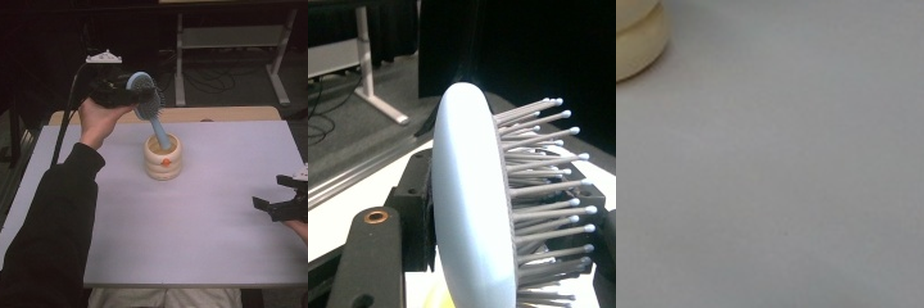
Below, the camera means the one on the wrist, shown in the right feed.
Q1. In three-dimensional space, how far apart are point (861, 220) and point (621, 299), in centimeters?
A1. 11.4

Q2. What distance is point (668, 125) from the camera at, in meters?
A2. 0.282

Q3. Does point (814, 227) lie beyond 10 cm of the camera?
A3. yes

